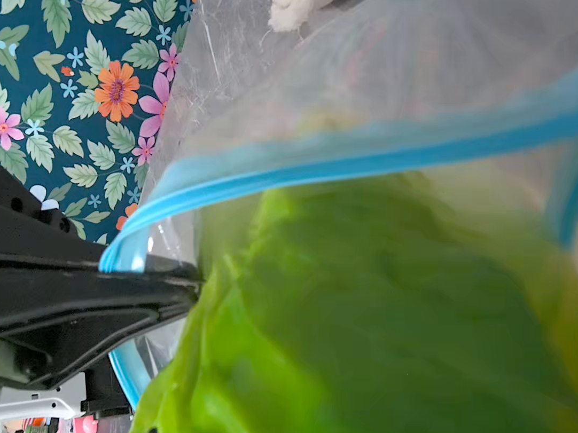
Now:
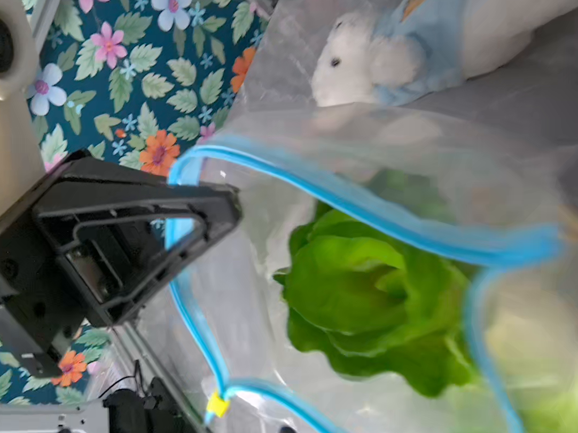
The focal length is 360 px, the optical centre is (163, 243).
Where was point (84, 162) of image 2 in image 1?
moved
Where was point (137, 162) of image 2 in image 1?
[93, 103]
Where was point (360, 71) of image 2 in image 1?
out of view
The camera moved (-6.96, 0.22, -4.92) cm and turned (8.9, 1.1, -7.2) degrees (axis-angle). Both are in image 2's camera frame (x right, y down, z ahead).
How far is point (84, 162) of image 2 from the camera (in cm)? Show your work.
Same point in image 1: it moved, so can't triangulate
Depth by eye ≈ 17.1 cm
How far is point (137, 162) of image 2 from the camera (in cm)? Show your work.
Same point in image 1: (93, 103)
Lens distortion: small, but non-square pixels can throw off triangulation
Depth by eye ≈ 77.7 cm
